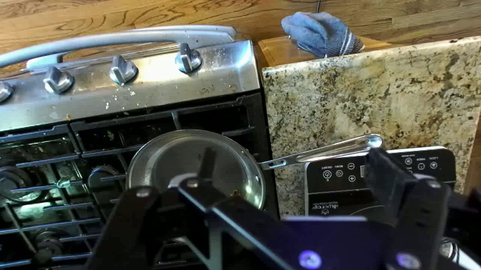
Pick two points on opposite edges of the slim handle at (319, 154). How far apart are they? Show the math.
Real size ≈ 20.4 cm
Endpoints: (265, 169), (381, 138)
Size in the image = sqrt((381 - 265)^2 + (169 - 138)^2) = 120 px
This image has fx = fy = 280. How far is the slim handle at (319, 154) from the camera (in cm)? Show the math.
Depth = focal length * real size / size in the image = 280 * 20.4 / 120 = 47.6 cm
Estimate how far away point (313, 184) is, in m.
0.554
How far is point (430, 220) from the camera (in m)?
0.087
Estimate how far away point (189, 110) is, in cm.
52.2
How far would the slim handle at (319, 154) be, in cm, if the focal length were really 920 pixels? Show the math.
Depth = focal length * real size / size in the image = 920 * 20.4 / 120 = 156.4 cm
